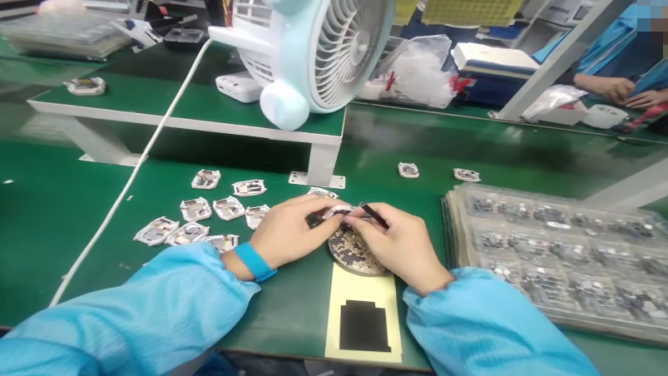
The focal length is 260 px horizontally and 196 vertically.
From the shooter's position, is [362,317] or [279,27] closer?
[279,27]

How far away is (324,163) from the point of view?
0.400 metres

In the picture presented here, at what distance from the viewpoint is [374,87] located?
28.71 inches

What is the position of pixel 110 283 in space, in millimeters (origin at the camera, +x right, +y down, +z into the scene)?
(-278, 157, 313)

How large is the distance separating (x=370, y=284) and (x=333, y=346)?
0.319 feet

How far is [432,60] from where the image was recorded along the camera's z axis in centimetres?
68.2

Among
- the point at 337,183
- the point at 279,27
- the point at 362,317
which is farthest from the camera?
the point at 337,183

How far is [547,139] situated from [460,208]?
0.691 m

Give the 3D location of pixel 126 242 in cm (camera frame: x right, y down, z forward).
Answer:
(-27.0, 9.4, 33.1)

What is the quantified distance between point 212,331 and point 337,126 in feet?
1.107

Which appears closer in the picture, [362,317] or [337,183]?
[362,317]

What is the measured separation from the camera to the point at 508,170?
921mm

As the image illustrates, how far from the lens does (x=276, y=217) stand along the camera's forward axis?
295mm

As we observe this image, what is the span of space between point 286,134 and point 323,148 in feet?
0.198

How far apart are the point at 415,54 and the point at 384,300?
737 mm

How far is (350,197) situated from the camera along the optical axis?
2.918 feet

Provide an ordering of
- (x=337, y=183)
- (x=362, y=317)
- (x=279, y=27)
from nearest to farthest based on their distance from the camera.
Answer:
(x=279, y=27) → (x=362, y=317) → (x=337, y=183)

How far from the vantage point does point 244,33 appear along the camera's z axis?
0.253 metres

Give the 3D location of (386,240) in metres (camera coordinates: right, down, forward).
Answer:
(0.060, 0.080, 0.293)

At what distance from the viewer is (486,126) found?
785mm

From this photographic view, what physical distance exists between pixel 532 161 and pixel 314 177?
864mm

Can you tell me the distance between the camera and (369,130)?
80.4 centimetres
